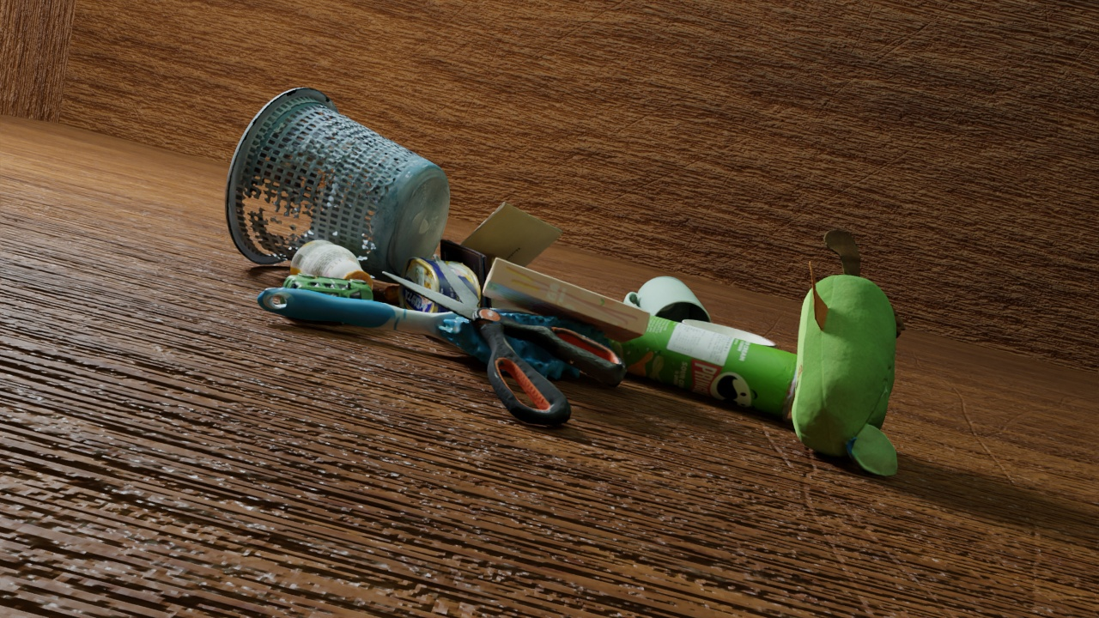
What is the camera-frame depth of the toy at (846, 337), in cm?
75.2
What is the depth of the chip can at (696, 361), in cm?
83.8
